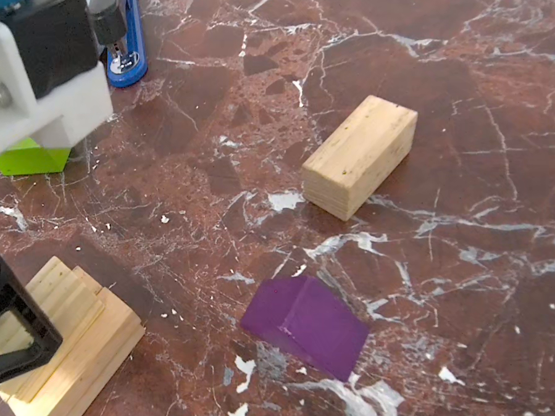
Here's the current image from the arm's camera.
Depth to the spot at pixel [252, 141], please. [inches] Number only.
12.0
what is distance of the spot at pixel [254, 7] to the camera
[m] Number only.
0.397
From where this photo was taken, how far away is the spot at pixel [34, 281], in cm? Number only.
18.6
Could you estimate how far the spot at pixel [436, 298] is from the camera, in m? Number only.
0.232
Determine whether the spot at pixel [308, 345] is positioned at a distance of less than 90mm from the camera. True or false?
false
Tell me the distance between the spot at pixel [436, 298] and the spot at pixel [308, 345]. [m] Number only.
0.070
